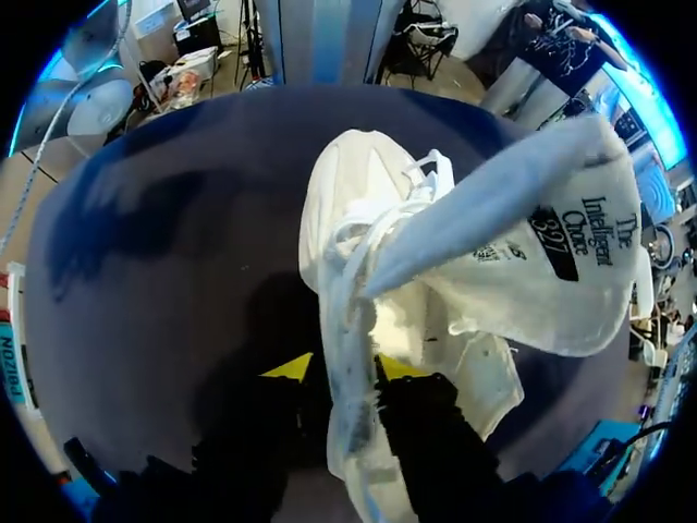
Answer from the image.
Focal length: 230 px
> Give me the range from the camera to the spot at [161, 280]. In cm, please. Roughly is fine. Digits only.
16
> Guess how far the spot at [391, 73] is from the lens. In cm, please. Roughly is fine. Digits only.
135
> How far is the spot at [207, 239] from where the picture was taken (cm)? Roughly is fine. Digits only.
17
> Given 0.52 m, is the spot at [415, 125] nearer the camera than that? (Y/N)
Y
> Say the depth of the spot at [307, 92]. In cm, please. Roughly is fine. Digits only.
22
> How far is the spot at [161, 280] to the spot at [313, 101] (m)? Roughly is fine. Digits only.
0.25
